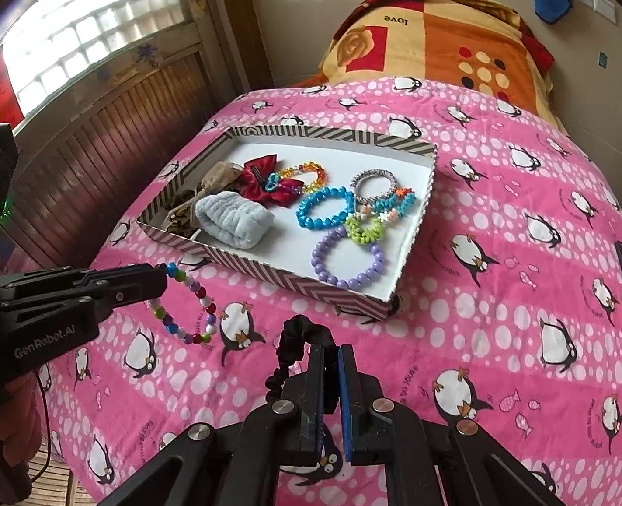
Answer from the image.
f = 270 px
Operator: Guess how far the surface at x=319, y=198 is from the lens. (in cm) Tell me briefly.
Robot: The surface at x=319, y=198 sits 30.0 cm from the camera.
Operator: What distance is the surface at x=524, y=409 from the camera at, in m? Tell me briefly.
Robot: Measured from the camera, the surface at x=524, y=409 is 0.133 m away.
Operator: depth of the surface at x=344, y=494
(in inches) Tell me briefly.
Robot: The surface at x=344, y=494 is at a depth of 5.0 in.
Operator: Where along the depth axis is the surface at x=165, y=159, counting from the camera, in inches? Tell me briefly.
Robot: In camera coordinates, the surface at x=165, y=159 has a depth of 22.9 in.
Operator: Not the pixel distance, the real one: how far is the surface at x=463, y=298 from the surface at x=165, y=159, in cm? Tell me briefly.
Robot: Measured point to point, the surface at x=463, y=298 and the surface at x=165, y=159 are 68.5 cm apart.
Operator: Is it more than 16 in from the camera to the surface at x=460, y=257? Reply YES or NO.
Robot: NO
